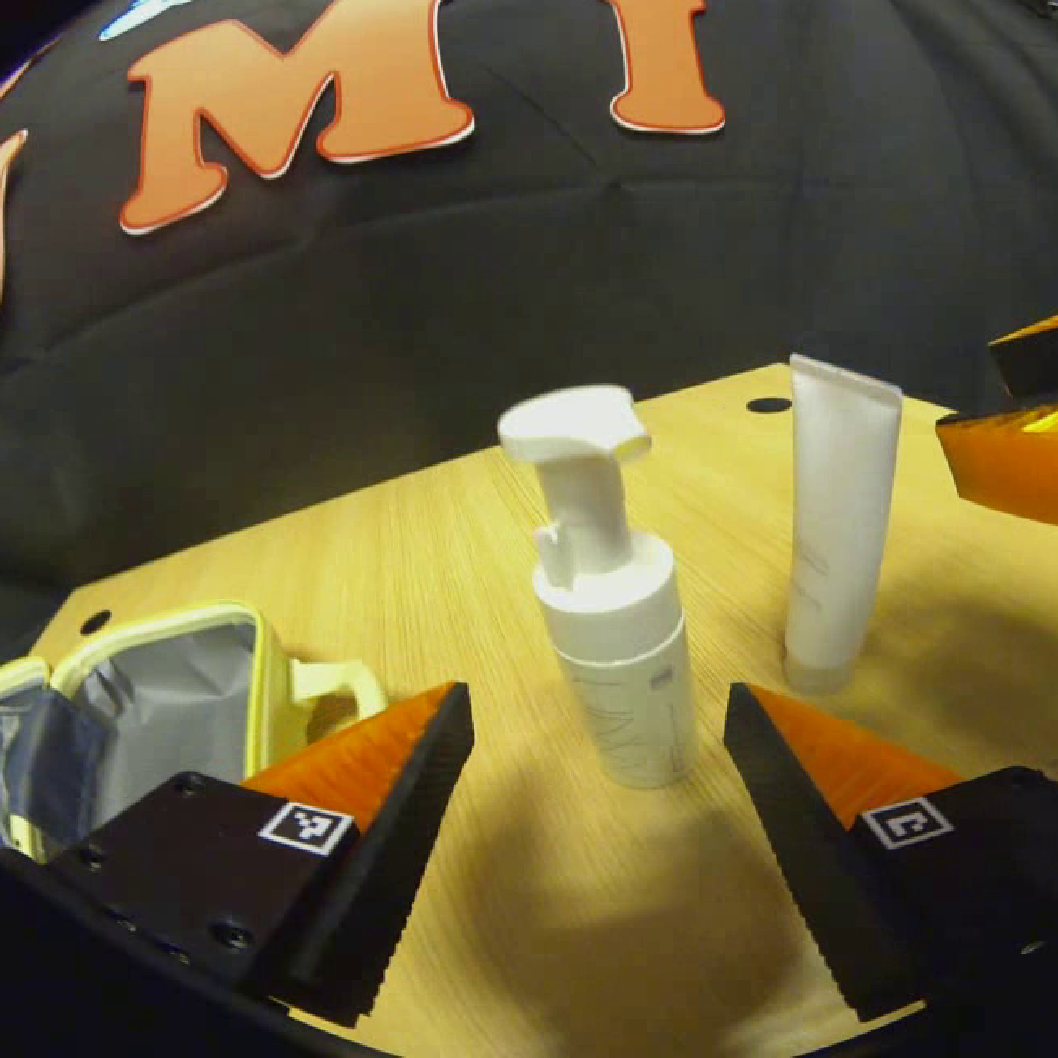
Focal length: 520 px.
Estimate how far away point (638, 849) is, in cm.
18.3
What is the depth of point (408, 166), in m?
0.425
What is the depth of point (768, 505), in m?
0.437
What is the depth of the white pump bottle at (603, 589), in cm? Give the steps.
Real span ≈ 4.1 cm
Edge pixels: (541, 604), (676, 573)
Span in the image = √((676 - 541)² + (604 - 573)²) = 139 px
Distance from the camera = focal length · real span / span in the image = 520 · 4.1 / 139 = 15.3 cm
